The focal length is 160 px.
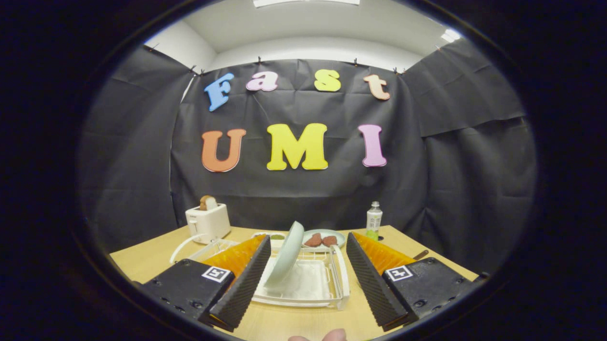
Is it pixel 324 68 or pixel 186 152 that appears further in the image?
pixel 324 68

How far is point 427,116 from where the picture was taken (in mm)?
743

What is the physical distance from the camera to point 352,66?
0.94 m

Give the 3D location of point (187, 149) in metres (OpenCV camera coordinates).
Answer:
(-0.769, -0.164, 0.797)

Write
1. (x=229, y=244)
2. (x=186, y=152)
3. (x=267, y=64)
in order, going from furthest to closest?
(x=267, y=64) > (x=186, y=152) > (x=229, y=244)

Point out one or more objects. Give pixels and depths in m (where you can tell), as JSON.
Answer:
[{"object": "pale green plate", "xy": [287, 256]}, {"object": "white toaster", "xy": [208, 222], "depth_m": 0.473}, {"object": "bottle", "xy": [373, 220], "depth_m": 0.496}, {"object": "white wire dish rack", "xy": [338, 286]}, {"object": "white basket", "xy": [209, 247], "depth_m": 0.349}]

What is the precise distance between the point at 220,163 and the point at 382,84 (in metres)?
1.33

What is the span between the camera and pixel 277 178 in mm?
852

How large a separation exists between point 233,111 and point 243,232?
0.82 metres

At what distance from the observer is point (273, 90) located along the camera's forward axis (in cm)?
88.4

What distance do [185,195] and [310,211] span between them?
830 millimetres

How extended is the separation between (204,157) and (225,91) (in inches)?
21.98

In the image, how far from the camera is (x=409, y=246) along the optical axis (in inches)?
17.00

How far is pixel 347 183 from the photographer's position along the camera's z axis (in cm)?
86.2

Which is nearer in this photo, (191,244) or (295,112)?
(191,244)

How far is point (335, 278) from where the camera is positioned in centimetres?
26.5

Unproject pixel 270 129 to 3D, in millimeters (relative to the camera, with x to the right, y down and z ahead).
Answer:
(-193, -274, 871)

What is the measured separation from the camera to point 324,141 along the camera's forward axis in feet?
2.90
